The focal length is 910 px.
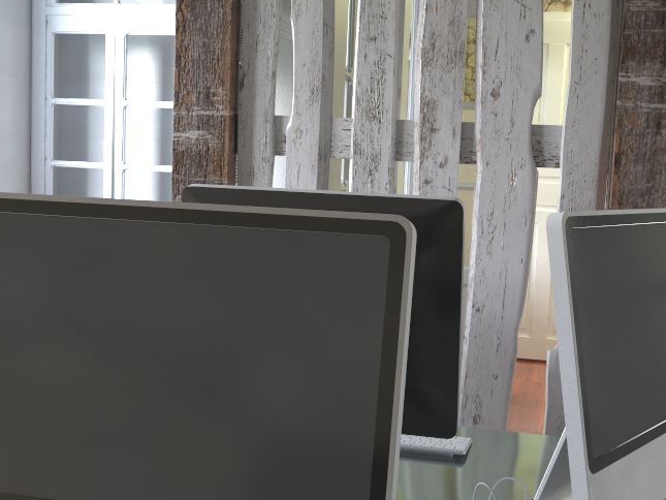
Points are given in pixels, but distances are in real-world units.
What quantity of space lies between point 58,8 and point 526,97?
4.72 meters

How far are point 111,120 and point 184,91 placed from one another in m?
3.80

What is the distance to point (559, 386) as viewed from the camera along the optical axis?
2.56 m

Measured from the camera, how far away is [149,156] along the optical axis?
670cm

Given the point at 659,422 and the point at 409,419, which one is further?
the point at 409,419

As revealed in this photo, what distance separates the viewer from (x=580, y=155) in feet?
8.18

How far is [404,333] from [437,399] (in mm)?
687

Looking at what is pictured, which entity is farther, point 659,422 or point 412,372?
point 412,372

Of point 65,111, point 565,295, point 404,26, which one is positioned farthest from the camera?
point 65,111

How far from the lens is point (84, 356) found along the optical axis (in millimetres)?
959

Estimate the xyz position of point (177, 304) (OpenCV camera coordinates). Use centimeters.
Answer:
(-16, 5, 94)

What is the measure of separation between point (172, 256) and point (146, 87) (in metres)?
5.95

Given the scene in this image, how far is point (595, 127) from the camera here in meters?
2.48

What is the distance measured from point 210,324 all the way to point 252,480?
0.52ft

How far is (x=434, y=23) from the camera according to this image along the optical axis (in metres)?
2.57

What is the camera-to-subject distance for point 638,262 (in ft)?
4.21

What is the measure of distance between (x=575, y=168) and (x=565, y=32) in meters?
3.59

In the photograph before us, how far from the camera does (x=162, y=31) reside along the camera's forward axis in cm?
621

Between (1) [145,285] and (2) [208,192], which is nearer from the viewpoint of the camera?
(1) [145,285]

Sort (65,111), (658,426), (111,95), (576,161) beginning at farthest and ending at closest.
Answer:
(65,111) > (111,95) > (576,161) > (658,426)

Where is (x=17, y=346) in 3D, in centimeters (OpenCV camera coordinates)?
(-33, 10, 98)

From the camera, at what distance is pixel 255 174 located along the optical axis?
275 centimetres

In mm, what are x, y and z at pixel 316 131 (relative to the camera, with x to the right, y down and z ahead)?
(-47, -347, 2690)
